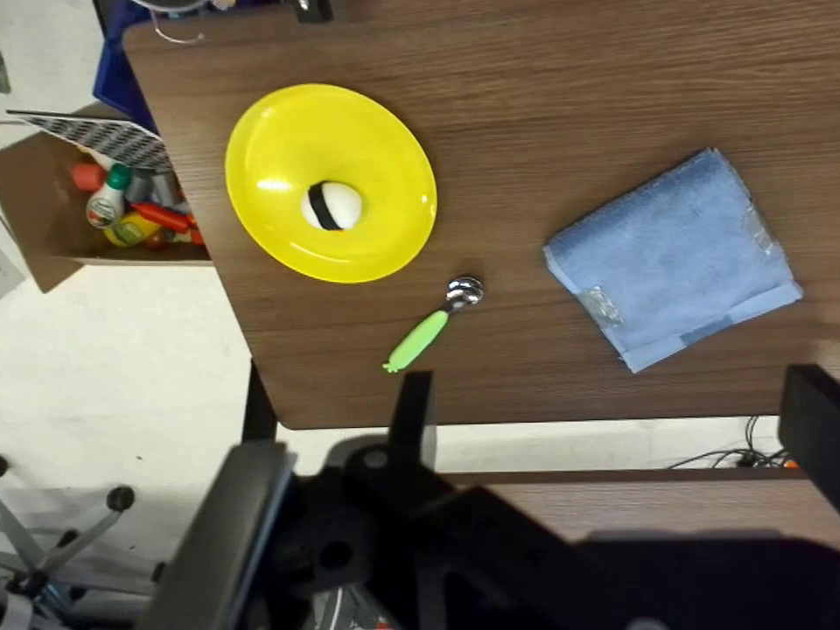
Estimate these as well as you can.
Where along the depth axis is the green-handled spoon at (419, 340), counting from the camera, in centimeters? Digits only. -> 67.6
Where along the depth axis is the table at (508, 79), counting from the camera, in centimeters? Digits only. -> 52.2
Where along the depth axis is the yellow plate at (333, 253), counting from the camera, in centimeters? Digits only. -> 62.7
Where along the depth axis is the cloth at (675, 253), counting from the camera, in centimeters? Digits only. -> 57.2
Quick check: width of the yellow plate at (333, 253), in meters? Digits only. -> 0.190
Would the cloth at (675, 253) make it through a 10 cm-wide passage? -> No.
